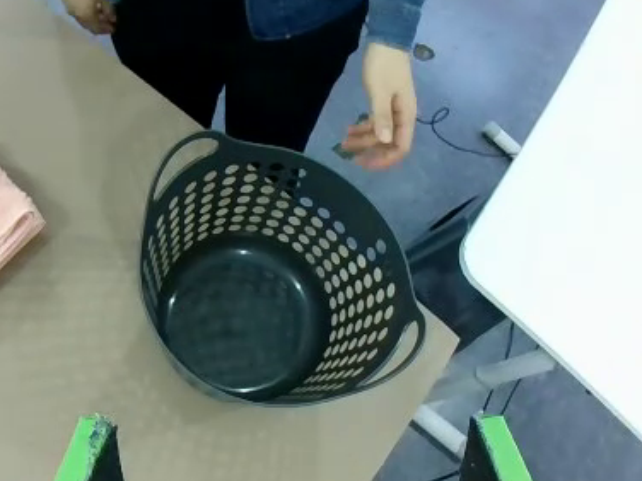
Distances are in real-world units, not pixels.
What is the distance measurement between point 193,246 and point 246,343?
0.129 metres

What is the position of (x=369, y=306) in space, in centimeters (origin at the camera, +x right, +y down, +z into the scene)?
(5.0, 6.7, 63.0)

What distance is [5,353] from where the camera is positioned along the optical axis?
0.619 metres

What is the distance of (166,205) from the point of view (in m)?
0.549

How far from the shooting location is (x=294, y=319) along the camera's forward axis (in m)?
0.734

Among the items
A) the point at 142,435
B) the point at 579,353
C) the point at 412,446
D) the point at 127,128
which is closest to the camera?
the point at 142,435

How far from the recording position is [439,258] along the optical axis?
1.600m

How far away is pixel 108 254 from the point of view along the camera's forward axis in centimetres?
69.4

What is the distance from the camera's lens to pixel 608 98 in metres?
1.078

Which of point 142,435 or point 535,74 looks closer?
point 142,435

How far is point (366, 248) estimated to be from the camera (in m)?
0.631

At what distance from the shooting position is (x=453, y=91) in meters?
2.111

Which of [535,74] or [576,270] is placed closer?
[576,270]

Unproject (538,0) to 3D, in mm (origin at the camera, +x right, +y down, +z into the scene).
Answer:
(964, -1050, 2461)

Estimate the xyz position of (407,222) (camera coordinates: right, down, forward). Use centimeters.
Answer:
(26.3, -5.6, 186.7)

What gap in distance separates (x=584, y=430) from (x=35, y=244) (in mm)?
1741

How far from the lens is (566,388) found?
1830 millimetres

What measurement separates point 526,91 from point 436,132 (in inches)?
19.51

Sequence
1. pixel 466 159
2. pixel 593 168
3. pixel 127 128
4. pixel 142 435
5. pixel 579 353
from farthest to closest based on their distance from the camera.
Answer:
pixel 466 159 → pixel 593 168 → pixel 579 353 → pixel 127 128 → pixel 142 435

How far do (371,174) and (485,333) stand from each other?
0.595 metres

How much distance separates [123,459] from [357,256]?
0.337 metres

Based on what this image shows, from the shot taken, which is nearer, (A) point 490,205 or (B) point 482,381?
(A) point 490,205

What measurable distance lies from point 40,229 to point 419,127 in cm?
155.1
